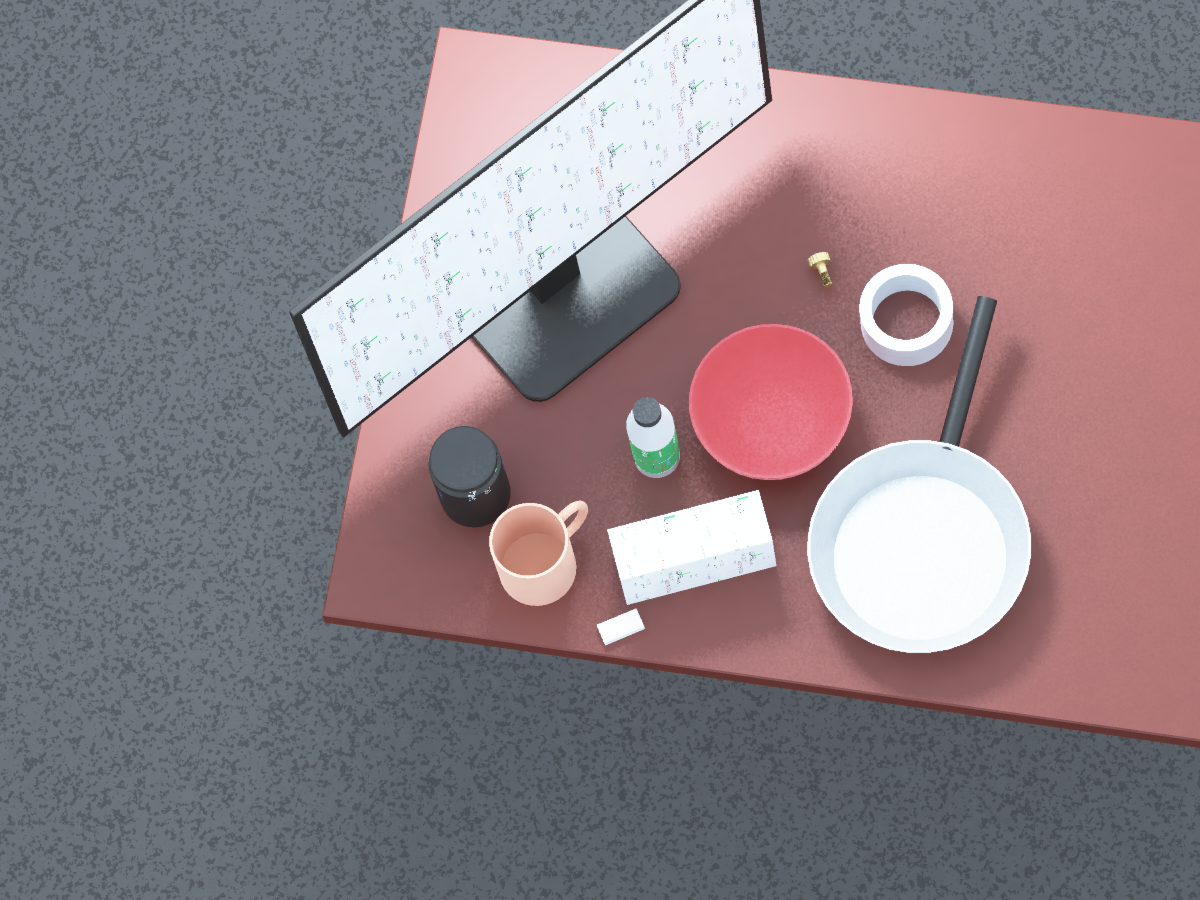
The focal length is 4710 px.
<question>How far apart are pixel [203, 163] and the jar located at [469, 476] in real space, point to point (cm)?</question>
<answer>Around 117 cm</answer>
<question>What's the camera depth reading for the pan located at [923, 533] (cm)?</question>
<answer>Around 510 cm</answer>
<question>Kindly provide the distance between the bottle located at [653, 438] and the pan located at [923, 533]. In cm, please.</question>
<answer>Around 32 cm</answer>
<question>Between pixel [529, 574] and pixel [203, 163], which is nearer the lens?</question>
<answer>Pixel [529, 574]</answer>
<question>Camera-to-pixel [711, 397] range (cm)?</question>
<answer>Around 515 cm</answer>
